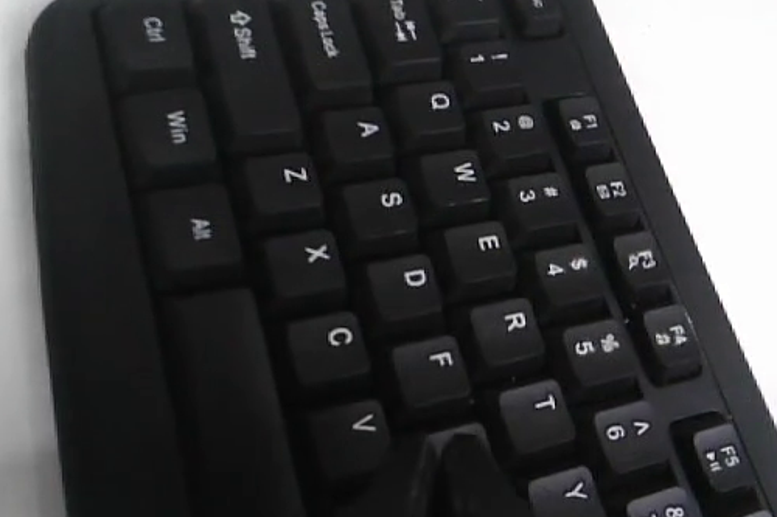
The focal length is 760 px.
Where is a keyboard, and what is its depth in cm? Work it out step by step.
Pixel: (351, 215)
Edges: (53, 380), (736, 341)
Size in pixels = sqrt((736 - 53)^2 + (380 - 341)^2) = 684 px
True size ≈ 14.8 cm
Depth = focal length * true size / size in pixels = 760 * 14.8 / 684 = 16.4 cm
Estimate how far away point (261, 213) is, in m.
0.16
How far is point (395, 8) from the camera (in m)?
0.19
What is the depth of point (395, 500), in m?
0.09
